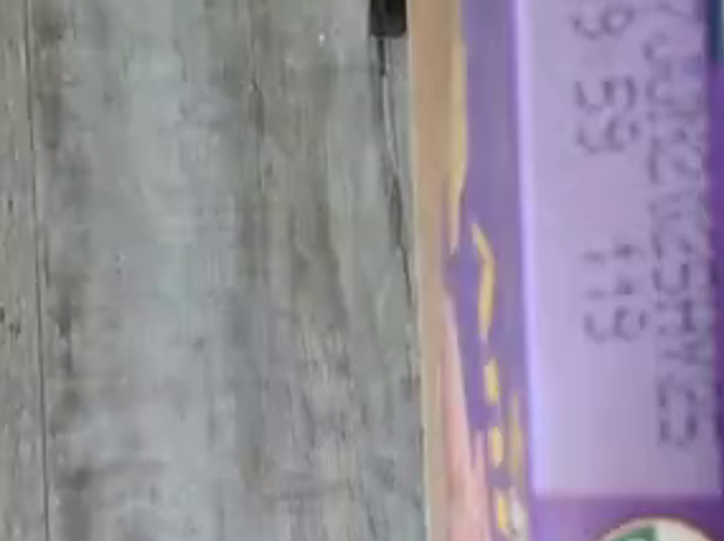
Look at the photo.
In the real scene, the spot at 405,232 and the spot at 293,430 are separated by 5.6 cm, point to point.
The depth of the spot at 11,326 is 37.5 cm.
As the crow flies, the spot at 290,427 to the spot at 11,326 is 7.3 cm.
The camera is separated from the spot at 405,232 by 37.9 cm.
